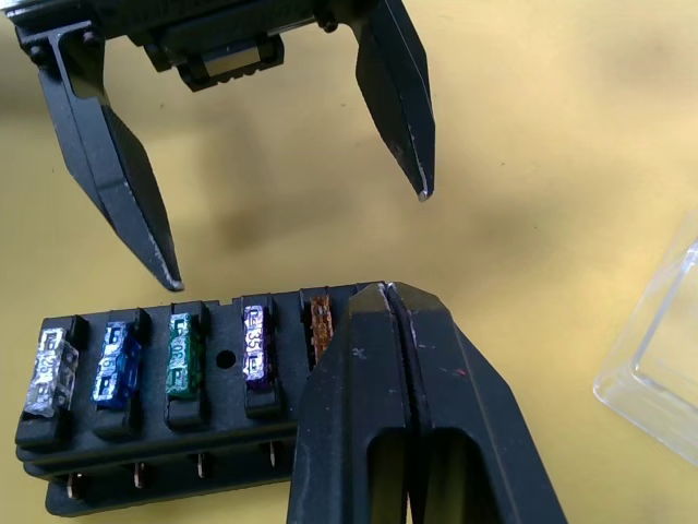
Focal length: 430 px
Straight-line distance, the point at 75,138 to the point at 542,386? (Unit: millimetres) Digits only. 157
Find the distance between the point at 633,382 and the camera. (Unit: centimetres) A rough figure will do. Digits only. 14
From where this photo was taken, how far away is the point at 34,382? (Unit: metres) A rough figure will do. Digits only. 0.10
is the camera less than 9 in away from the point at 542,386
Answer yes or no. yes
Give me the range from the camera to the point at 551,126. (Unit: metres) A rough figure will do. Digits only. 0.20
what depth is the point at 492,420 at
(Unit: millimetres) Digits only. 60
